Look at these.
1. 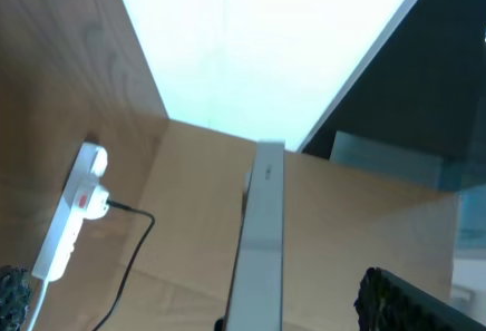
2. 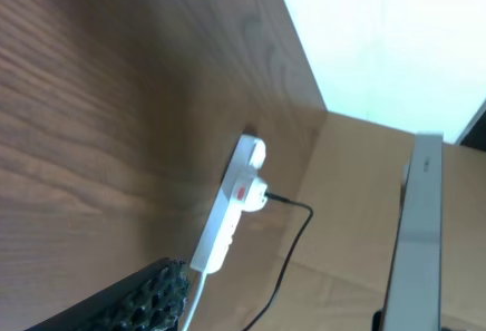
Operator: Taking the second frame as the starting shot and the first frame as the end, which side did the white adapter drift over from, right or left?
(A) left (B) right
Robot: B
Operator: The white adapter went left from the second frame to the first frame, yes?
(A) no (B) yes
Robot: B
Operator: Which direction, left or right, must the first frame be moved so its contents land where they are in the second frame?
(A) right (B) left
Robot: A
